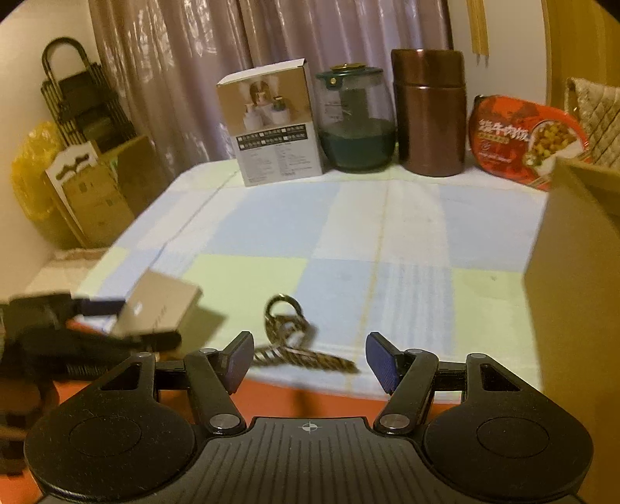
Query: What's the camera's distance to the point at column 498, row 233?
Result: Depth: 27.8 centimetres.
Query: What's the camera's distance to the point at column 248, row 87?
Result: Depth: 34.8 centimetres.
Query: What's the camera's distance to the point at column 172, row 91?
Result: Depth: 121.0 centimetres.
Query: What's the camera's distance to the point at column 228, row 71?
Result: Depth: 111.8 centimetres.
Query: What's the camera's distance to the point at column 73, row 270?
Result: Depth: 93.3 centimetres.
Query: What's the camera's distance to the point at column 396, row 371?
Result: Depth: 9.3 centimetres.
